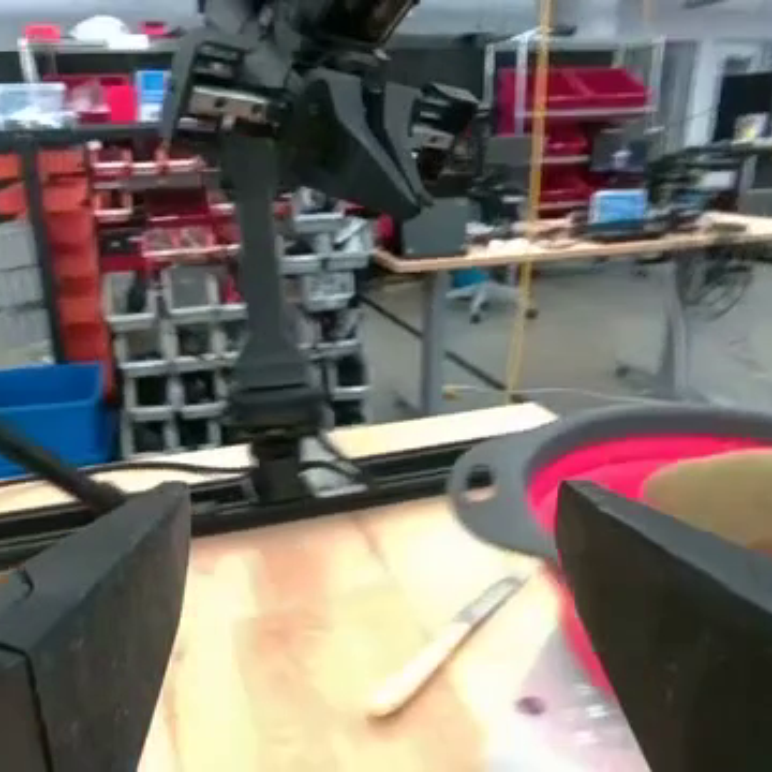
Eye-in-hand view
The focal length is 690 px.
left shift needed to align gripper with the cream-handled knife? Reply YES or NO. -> NO
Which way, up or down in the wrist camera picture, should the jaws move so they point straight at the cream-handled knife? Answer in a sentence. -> To point right at the cream-handled knife, the image-frame shift for the gripper is down.
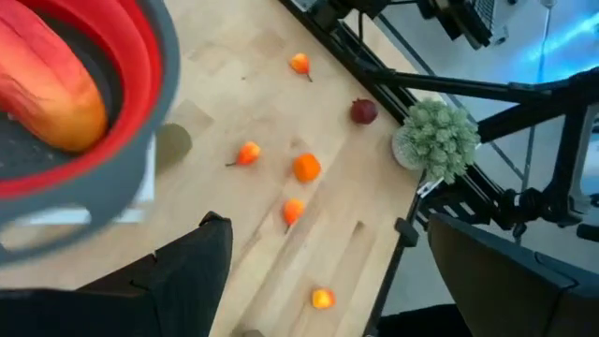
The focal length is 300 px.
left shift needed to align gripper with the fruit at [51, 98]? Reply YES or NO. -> YES
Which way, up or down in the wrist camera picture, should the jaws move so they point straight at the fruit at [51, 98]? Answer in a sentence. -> To point right at the fruit at [51, 98], the image-frame shift for the gripper is up.
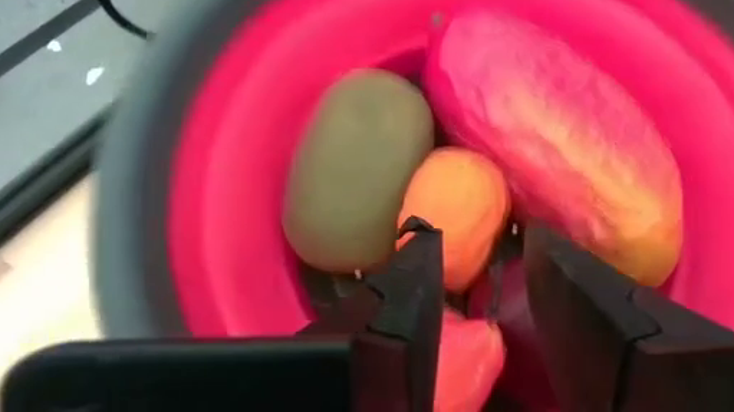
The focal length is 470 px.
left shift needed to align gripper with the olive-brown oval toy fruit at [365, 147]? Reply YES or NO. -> YES
